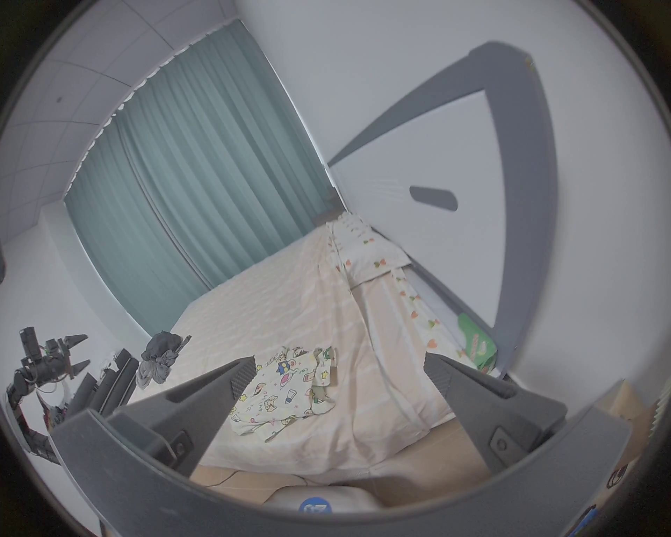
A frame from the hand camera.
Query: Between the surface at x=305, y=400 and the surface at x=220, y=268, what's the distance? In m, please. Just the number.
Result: 1.94
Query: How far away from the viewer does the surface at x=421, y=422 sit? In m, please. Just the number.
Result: 0.27
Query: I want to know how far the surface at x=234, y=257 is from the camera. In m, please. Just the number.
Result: 1.81
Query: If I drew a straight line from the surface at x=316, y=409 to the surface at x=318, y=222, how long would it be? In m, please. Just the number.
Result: 1.55
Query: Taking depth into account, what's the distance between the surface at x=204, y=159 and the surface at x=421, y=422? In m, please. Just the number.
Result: 2.24
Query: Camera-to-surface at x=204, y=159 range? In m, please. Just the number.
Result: 1.34
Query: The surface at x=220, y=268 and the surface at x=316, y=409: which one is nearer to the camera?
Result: surface at x=316, y=409
